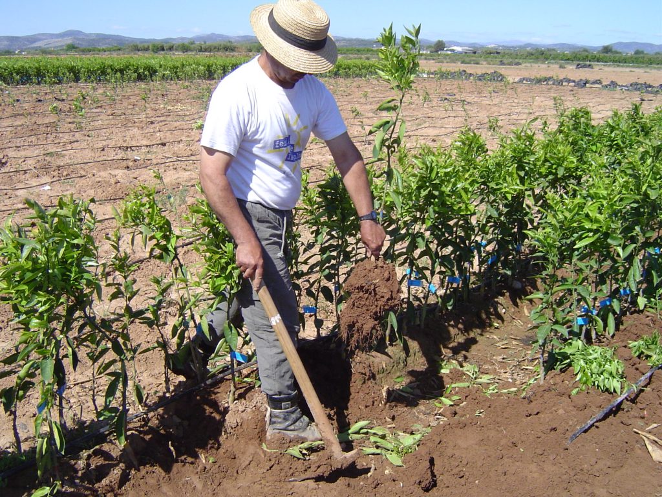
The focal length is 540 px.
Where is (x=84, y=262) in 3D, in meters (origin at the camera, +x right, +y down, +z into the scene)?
(-1.07, 0.06, 2.35)

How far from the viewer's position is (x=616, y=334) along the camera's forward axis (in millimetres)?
3773

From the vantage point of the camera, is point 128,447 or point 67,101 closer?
point 128,447

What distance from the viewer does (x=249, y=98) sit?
249 cm

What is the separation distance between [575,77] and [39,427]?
122 feet

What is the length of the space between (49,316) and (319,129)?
1584 mm

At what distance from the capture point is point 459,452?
9.21ft

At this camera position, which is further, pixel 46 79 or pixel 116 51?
pixel 116 51

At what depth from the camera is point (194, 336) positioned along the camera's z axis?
3.15 meters

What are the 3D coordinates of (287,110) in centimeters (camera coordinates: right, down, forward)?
(-21, -67, 264)

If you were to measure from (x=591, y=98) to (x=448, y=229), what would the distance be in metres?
19.7

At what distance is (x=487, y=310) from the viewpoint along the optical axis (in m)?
4.23

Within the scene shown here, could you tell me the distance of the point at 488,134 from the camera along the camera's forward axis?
38.3 ft

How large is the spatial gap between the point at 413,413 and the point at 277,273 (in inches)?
48.0

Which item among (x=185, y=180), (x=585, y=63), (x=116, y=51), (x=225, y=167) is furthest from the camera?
(x=116, y=51)

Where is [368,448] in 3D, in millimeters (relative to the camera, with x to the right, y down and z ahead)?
(197, 1058, 2854)

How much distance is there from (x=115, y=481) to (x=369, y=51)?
75.3 meters

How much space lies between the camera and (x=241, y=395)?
10.5ft

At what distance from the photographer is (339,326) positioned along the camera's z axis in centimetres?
326

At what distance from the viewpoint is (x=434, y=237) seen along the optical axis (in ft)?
11.6

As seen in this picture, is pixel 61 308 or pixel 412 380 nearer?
pixel 412 380

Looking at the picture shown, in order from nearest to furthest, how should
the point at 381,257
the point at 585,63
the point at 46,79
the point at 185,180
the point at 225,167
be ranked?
the point at 225,167 < the point at 381,257 < the point at 185,180 < the point at 46,79 < the point at 585,63

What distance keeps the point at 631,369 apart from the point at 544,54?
83.9 m
